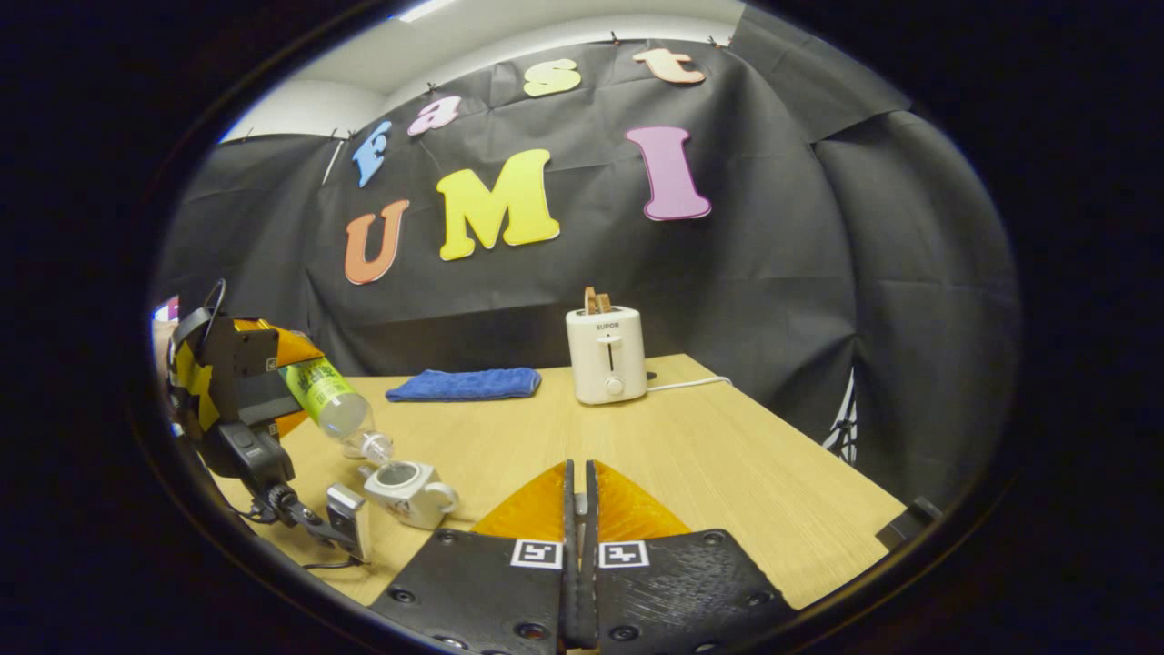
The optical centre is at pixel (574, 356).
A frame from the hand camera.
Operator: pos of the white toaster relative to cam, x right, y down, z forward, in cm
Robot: 5.2, 1.1, 49.2
